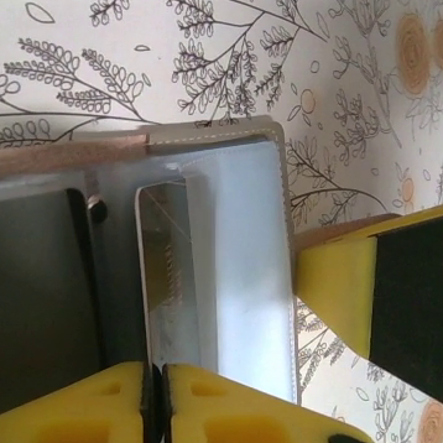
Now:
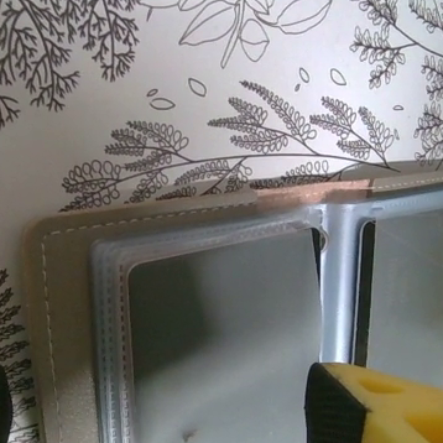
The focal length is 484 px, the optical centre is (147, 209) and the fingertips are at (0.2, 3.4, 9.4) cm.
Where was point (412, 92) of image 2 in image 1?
[158, 28]
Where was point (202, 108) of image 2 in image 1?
out of view
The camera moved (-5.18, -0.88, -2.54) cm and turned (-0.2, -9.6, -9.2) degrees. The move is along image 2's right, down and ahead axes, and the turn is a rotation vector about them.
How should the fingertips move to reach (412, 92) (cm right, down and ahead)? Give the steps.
Same point in image 1: (158, 28)
Lens distortion: small
With the camera's turn undone = (158, 28) rotated by (0.2, 9.6, 9.2) degrees = (270, 33)
Parallax in x = 270 - 412 = -142 px
Pixels from centre = 270 - 147 = 123 px
Depth = (focal length × move right - pixels from centre × move ahead) / parallax = (484 × (-5.18) - 123 × (-2.54)) / (-142) = (-2507.12 - (-312.42)) / (-142) = -2194.7 / (-142) = 15.5 cm
Right of the camera = (x - centre x) × depth / focal length = (412 - 147) × 15.5 / 484 = 8.5 cm
Down from the camera = (y - centre y) × depth / focal length = (92 - 209) × 15.5 / 484 = -3.7 cm
From the fingertips = (right, down, depth) - fingertips = (8.5, -3.7, 15.5) - (0.2, 3.4, 9.4) = (8.3, -7.1, 6.1) cm
Between the fingers? no
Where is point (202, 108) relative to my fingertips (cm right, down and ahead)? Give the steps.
Same point in image 1: out of view, so can't triangulate
Estimated depth ≈ 11.3 cm
Right of the camera = (x - centre x) × depth / focal length = (202 - 147) × 11.3 / 484 = 1.3 cm
Down from the camera = (y - centre y) × depth / focal length = (108 - 209) × 11.3 / 484 = -2.4 cm
From the fingertips = (right, down, depth) - fingertips = (1.3, -2.4, 11.3) - (0.2, 3.4, 9.4) = (1.1, -5.8, 1.9) cm
Between the fingers? no
